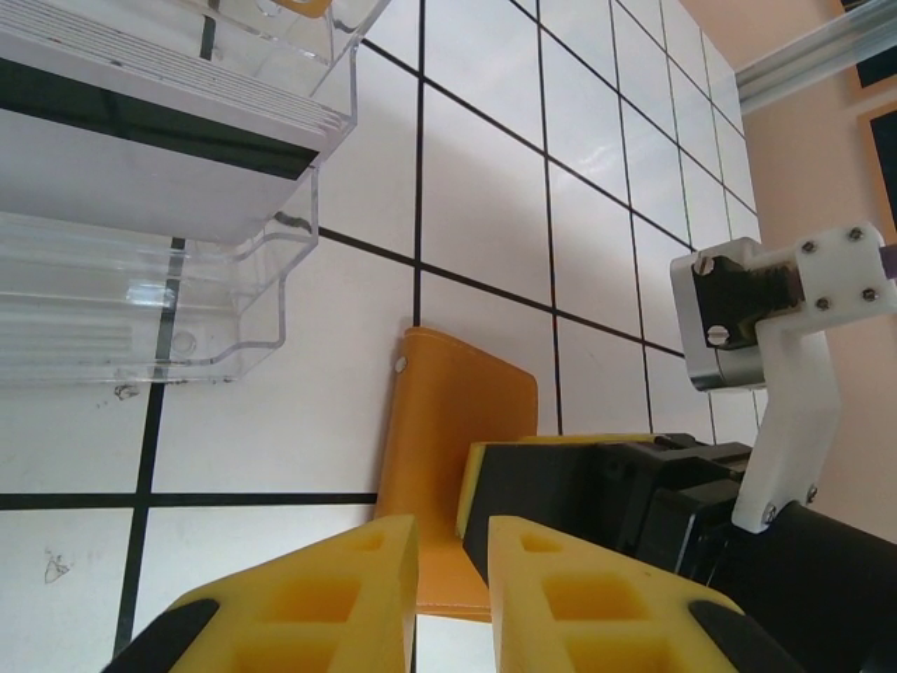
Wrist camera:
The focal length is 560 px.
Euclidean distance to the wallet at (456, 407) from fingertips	13.4 cm.
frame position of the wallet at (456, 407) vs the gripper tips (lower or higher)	Higher.
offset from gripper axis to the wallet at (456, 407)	0.2 cm to the right, then 5.4 cm down.
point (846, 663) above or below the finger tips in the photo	Below.
